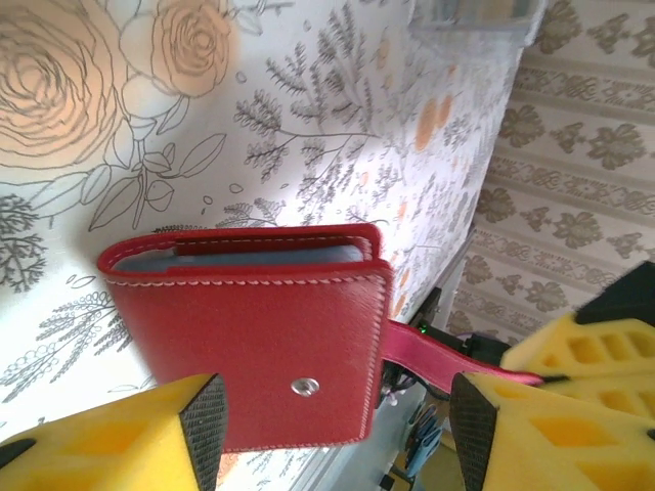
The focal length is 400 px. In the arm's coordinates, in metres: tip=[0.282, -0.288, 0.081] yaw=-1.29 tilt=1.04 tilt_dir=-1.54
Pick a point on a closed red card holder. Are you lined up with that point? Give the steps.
Closed red card holder: pixel (256, 349)
Going straight down, the gripper lands at: (216, 327)
Gap right in the picture ≈ 0.007 m
Gap up in the picture ≈ -0.013 m
Picture right, in the arm's axes = (cos(yaw), sin(yaw)) = (cos(-1.29), sin(-1.29)) = (0.277, -0.961)
Picture up, in the arm's axes = (-sin(yaw), cos(yaw)) = (0.961, 0.277)
Move = gap right · picture right + gap up · picture up = 0.007 · (0.277, -0.961) + (-0.013) · (0.961, 0.277) = (-0.011, -0.010) m
Target = tip + move = (0.282, -0.288) + (-0.011, -0.010) = (0.271, -0.298) m
Distance to move = √((-0.011)² + (-0.010)²) = 0.015 m
Lined up (within 0.02 m)? 0.015 < 0.02, so yes
